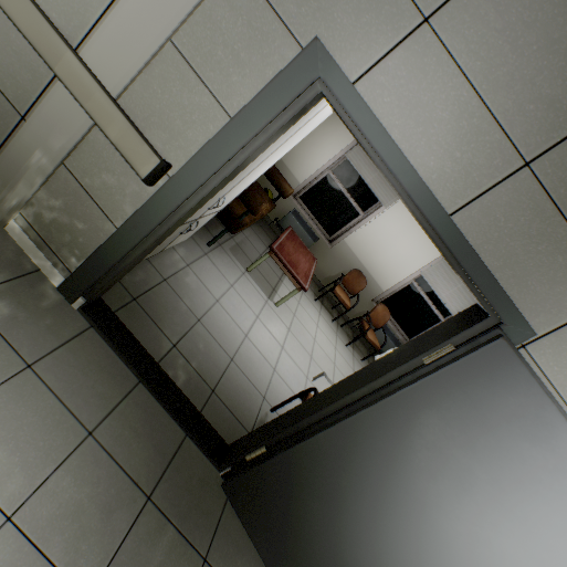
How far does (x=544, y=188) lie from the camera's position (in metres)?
1.67

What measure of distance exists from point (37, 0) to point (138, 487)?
2746 millimetres

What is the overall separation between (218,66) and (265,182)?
16.9ft

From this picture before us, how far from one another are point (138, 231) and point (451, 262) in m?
1.78

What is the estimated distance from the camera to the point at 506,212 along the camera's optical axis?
5.70 ft

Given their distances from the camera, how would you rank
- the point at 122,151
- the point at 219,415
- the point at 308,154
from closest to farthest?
the point at 122,151
the point at 219,415
the point at 308,154

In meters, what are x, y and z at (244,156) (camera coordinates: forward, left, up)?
(1.87, 0.21, 0.69)

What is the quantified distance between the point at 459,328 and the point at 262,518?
1755 millimetres

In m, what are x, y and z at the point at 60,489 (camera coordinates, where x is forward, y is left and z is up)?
(1.77, 1.08, -0.99)

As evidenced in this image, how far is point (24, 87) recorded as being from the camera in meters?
1.95

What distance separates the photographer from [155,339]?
9.24 feet

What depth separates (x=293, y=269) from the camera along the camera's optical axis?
4.89 m

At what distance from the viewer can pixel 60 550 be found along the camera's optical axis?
1.65 metres

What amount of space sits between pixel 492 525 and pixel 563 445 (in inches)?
22.1

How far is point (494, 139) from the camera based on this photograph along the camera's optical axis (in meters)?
1.64

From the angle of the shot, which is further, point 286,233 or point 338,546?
point 286,233

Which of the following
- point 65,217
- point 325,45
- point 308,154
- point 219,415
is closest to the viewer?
point 325,45

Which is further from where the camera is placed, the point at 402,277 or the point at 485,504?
the point at 402,277

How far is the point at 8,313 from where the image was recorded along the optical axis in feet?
6.58

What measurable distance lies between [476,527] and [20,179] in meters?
3.28

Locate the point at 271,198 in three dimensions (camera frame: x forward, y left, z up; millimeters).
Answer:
(6489, 229, 1609)

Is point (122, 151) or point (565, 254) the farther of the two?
point (122, 151)

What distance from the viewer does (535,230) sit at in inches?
68.6
